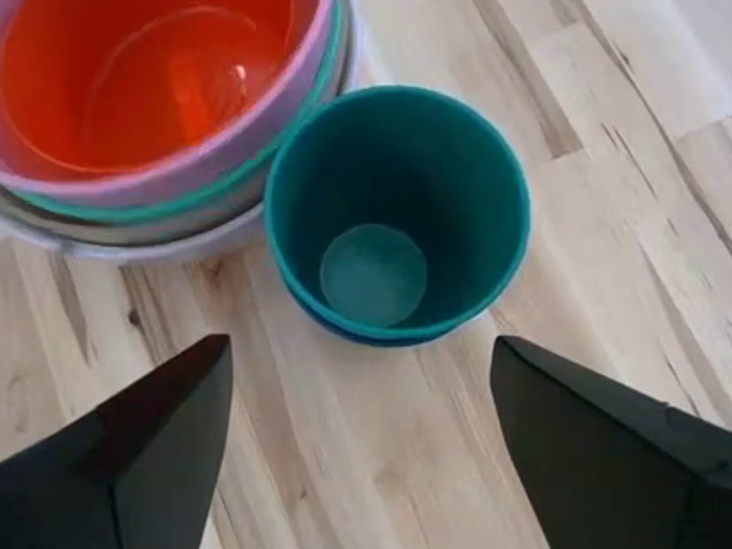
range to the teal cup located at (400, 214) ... 10.9 in
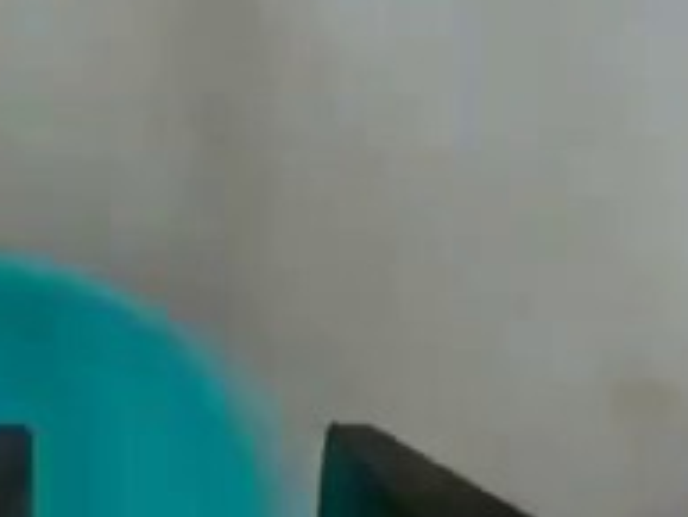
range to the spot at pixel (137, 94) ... 12.1 in
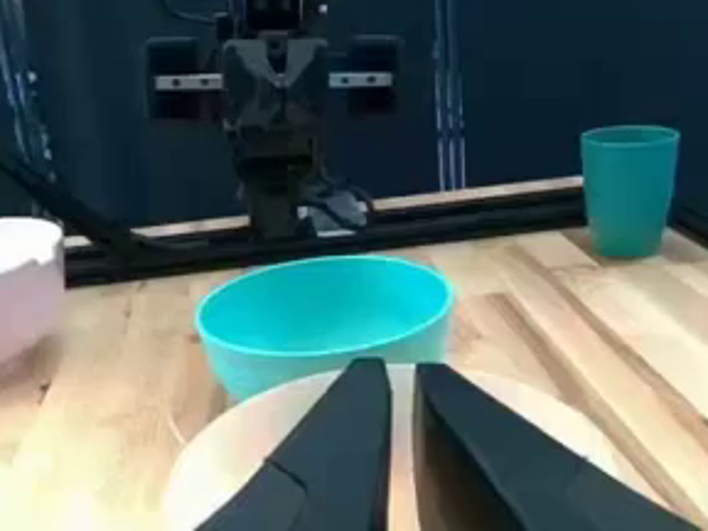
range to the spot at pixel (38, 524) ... 15.8 in
